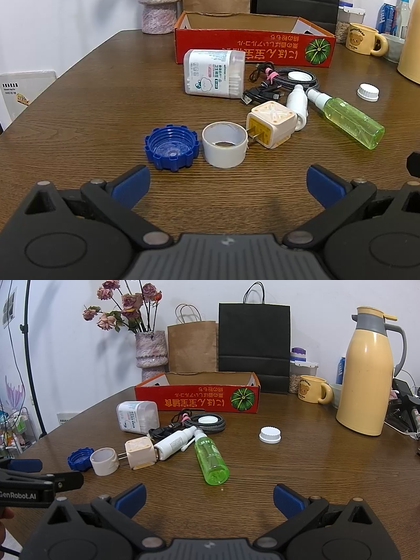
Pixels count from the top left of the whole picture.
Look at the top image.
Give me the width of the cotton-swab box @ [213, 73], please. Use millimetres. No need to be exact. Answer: 84 millimeters
